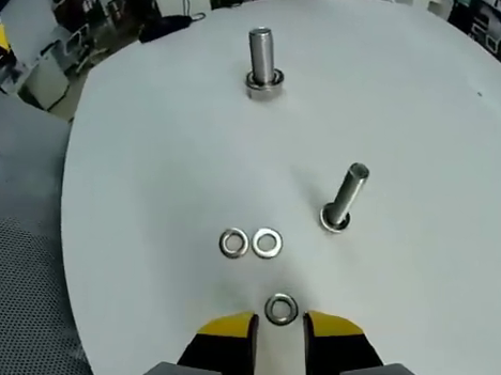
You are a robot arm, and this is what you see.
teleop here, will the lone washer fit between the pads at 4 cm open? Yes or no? Yes.
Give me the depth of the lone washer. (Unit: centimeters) 12.3 cm.
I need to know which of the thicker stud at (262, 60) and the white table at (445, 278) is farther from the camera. The thicker stud.
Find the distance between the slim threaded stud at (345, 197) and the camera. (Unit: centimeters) 10.3 cm.
